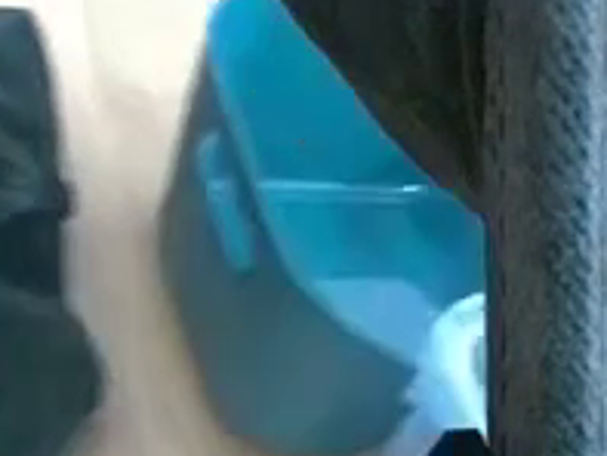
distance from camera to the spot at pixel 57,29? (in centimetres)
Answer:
54.9 centimetres
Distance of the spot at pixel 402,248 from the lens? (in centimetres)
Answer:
54.9 centimetres
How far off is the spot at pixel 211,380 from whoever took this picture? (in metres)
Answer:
0.422 metres
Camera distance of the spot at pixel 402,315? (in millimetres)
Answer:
517 millimetres
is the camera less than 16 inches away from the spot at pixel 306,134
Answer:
nope
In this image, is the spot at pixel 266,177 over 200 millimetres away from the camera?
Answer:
yep
